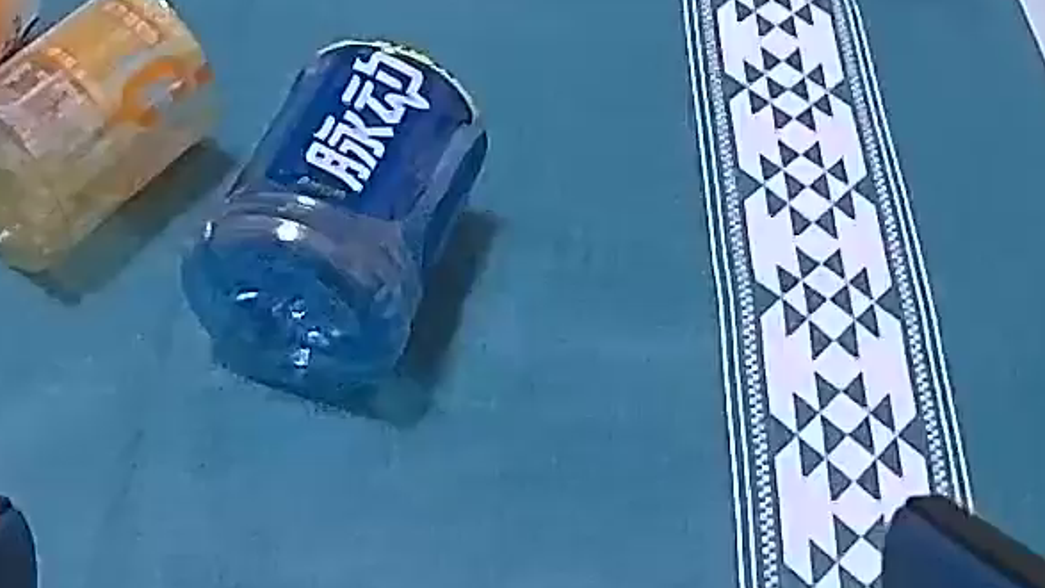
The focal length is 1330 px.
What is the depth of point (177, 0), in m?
0.496
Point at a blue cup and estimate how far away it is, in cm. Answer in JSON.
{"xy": [337, 216], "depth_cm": 33.9}
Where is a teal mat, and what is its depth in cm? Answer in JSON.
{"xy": [520, 385], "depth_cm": 37.5}
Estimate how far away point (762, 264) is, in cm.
40.6
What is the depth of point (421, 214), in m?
0.359
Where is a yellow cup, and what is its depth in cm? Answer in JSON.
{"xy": [84, 136], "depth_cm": 37.8}
